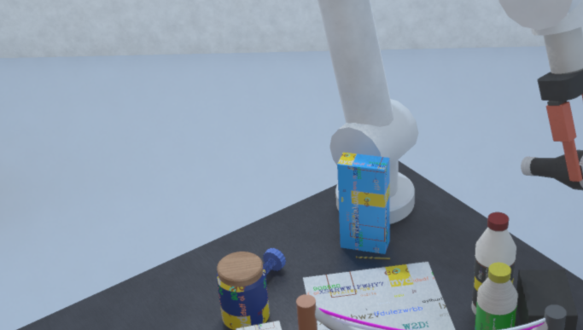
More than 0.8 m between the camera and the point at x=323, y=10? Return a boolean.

True

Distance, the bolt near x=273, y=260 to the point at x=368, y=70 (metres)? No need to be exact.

0.3

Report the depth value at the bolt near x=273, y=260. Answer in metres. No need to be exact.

1.5

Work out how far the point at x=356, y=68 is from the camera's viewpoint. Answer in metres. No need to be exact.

1.5

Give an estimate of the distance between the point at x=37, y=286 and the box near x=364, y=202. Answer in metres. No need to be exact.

1.7

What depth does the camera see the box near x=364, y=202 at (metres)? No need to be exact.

1.5

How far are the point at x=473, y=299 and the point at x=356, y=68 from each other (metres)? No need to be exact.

0.4

